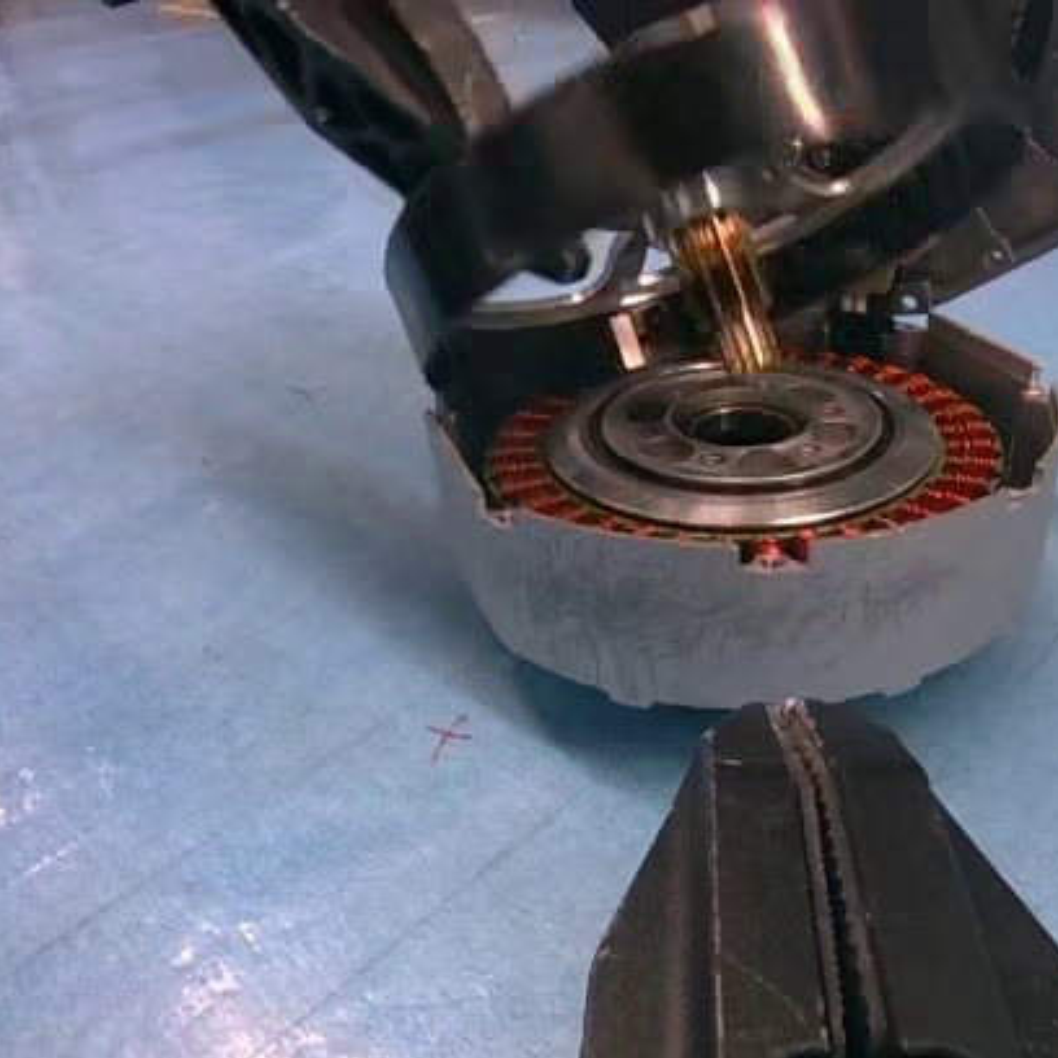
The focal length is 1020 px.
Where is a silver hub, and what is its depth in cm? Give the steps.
Position in the image: (797, 447)
Edge pixels: (545, 447), (942, 447)
Span in the image = 942 - 545 = 397 px
Actual span ≈ 5.5 cm
Depth = focal length * actual span / span in the image = 1020 * 5.5 / 397 = 14.1 cm
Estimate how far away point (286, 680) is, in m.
0.159
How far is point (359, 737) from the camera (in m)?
0.149
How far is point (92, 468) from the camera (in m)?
0.215
